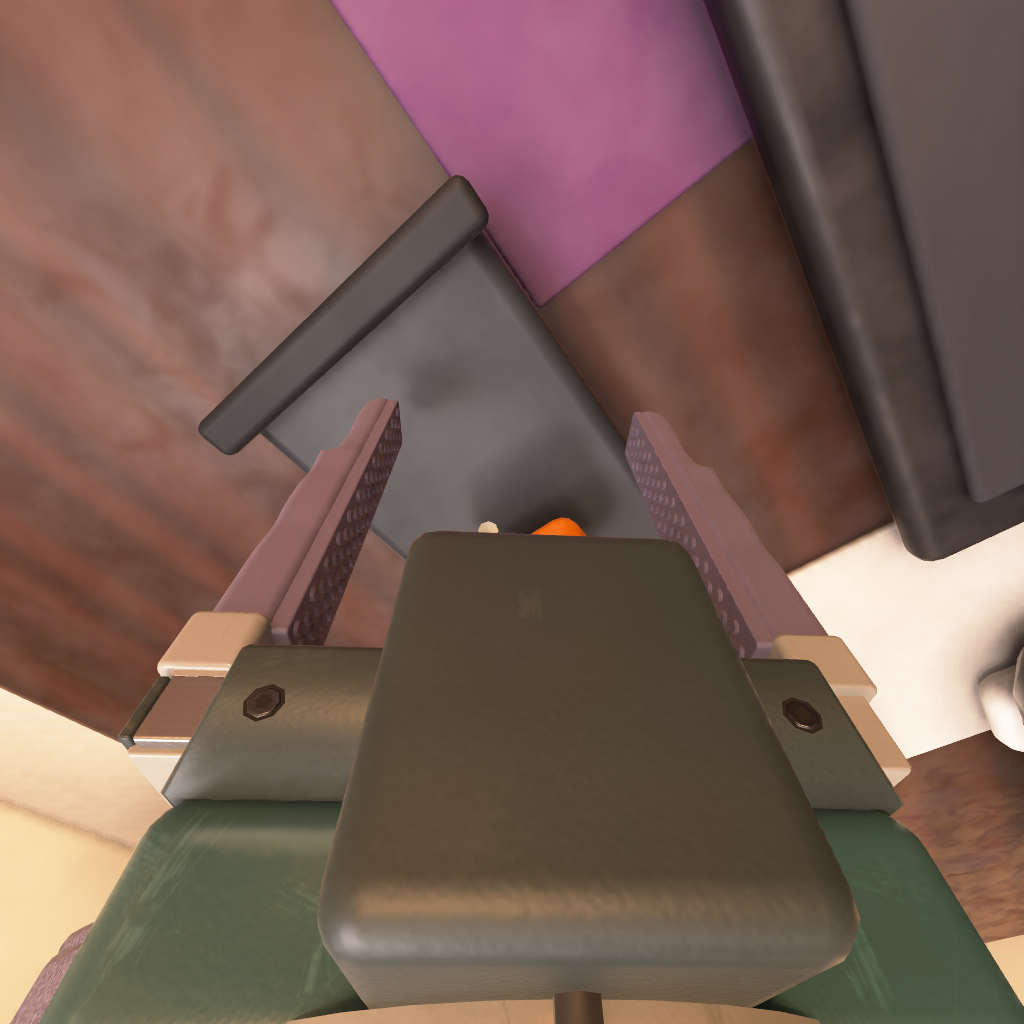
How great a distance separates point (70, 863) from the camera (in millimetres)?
1835

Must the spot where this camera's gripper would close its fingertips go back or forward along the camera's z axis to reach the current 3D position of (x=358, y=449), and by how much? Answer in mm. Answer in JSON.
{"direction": "back", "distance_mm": 38}

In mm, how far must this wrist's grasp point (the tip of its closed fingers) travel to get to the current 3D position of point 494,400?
25

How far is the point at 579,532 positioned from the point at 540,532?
0.051 ft

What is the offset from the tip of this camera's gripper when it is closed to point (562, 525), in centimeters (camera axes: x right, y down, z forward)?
(1.8, 3.5, 1.6)

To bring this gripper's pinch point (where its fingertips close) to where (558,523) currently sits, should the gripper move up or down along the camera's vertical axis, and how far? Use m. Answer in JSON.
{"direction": "down", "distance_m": 0.035}

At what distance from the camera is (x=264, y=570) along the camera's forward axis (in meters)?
0.09

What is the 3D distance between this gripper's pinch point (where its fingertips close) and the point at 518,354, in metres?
0.03

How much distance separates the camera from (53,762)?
166.0 centimetres

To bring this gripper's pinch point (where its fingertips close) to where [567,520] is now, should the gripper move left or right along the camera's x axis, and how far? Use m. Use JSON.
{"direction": "right", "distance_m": 0.021}

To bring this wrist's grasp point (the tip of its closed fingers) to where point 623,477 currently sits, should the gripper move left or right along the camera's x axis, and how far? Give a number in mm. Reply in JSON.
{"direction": "right", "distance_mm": 48}

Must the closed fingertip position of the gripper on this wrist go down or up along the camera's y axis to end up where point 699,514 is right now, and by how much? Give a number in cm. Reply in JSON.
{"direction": "down", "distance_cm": 3.1}

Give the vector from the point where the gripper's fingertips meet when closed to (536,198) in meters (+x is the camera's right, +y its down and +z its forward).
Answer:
(0.008, -0.088, 0.009)

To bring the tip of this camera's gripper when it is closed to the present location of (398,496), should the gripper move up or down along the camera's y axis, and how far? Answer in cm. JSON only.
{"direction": "down", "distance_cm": 2.3}

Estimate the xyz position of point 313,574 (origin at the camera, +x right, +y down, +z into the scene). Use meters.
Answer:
(-0.038, 0.012, 0.090)

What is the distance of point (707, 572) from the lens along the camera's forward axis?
102 mm

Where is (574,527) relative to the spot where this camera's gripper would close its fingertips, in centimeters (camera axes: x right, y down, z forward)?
(2.3, 3.6, 1.7)

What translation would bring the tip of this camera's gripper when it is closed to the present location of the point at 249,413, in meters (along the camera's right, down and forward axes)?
(-0.096, -0.005, 0.002)
